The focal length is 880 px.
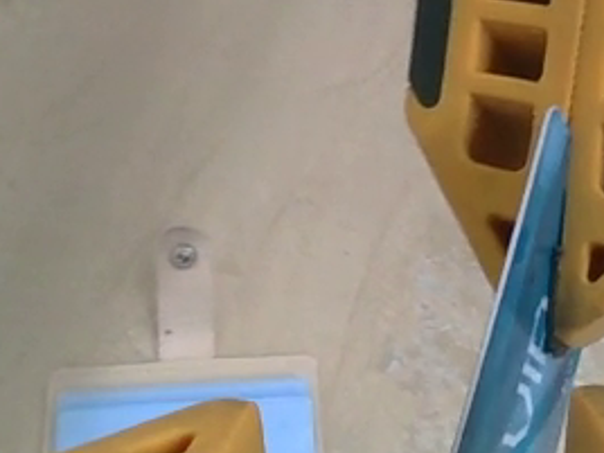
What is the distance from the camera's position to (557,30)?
117mm

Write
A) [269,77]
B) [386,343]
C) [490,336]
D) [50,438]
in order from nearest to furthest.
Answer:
[490,336]
[50,438]
[386,343]
[269,77]

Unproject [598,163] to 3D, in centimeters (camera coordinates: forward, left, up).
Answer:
(11.8, -4.1, 0.9)

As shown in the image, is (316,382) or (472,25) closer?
(472,25)

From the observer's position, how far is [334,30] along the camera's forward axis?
459mm

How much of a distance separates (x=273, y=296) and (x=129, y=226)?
0.234 feet

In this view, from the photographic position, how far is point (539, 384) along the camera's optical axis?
122 millimetres

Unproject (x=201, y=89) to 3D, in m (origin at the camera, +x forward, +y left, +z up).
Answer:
(0.436, 0.049, 0.068)

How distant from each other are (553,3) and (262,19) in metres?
0.36

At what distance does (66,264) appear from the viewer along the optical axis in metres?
0.39

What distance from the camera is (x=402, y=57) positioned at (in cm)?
45.4

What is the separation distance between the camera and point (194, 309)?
0.37m

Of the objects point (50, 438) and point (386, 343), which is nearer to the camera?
point (50, 438)

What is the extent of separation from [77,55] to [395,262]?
0.19 meters

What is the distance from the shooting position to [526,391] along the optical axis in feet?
0.39

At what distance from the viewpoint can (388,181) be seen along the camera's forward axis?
418 millimetres

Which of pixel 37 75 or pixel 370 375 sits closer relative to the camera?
pixel 370 375

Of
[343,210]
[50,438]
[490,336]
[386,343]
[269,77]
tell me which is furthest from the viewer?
[269,77]

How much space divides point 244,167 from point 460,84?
0.29 m

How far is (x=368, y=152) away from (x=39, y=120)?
0.15 m

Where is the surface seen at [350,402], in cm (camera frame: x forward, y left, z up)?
(36.9, -2.1, -7.0)

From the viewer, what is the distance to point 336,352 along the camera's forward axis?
37.8cm
